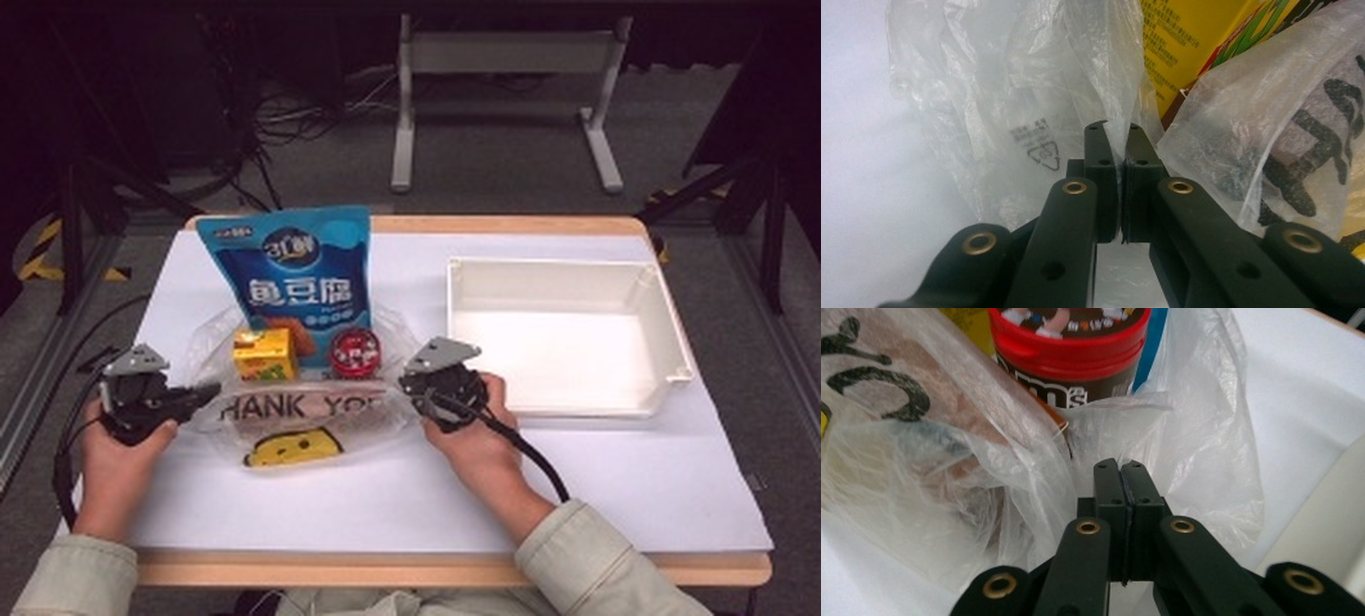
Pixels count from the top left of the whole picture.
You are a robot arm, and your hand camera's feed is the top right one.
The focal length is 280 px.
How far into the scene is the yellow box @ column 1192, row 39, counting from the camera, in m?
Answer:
0.098 m or so.
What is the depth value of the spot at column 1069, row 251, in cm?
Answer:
5.5 cm from the camera.
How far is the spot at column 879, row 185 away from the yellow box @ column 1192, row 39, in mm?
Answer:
About 140 mm apart.
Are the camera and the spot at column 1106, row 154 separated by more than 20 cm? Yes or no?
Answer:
no
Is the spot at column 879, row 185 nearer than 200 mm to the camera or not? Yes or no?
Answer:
yes
